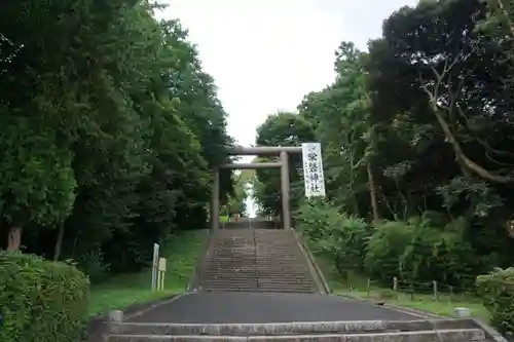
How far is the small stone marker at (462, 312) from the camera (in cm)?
871.1
